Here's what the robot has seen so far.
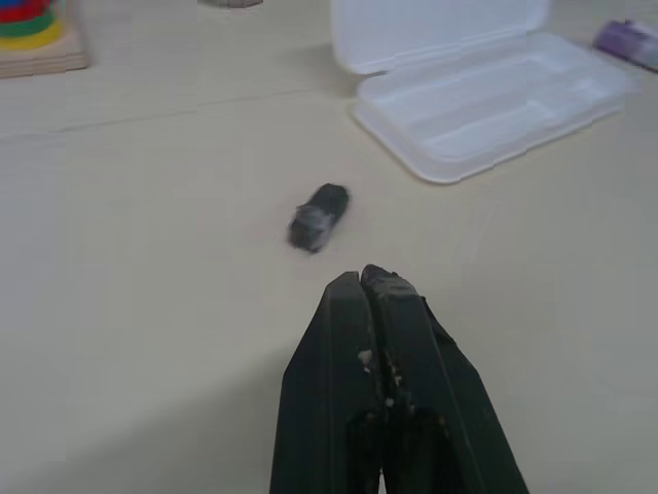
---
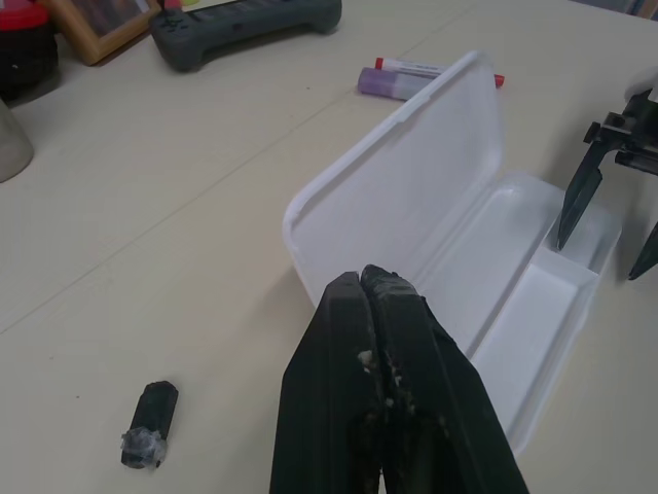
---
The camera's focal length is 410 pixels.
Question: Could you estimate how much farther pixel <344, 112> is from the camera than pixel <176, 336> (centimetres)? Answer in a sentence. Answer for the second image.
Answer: It's 14.2 centimetres deeper.

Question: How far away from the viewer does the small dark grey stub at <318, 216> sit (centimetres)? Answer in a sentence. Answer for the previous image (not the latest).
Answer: I'd estimate 18.2 centimetres.

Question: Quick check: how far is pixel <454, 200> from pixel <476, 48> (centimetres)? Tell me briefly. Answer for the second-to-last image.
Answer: roughly 17.4 centimetres

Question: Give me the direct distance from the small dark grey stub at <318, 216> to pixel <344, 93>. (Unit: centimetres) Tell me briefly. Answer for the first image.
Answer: Approximately 13.3 centimetres.

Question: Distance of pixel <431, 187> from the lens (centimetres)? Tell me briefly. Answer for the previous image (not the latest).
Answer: 22.8 centimetres from the camera.

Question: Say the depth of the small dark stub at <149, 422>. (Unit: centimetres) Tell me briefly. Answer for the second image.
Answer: About 19.2 centimetres from the camera.

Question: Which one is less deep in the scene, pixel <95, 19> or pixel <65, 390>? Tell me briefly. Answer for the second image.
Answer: Closer: pixel <65, 390>

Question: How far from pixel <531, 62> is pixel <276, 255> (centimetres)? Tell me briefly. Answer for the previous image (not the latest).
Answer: About 28.3 centimetres apart.

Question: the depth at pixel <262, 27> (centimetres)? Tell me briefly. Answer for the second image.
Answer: 43.6 centimetres or so.

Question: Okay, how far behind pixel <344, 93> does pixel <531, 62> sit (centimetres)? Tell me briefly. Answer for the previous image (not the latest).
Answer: 5.3 centimetres more distance.

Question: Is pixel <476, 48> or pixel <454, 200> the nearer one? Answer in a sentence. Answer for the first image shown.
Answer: Pixel <454, 200> is closest.

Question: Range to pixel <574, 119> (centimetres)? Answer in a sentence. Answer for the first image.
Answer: I'd say 28.3 centimetres.

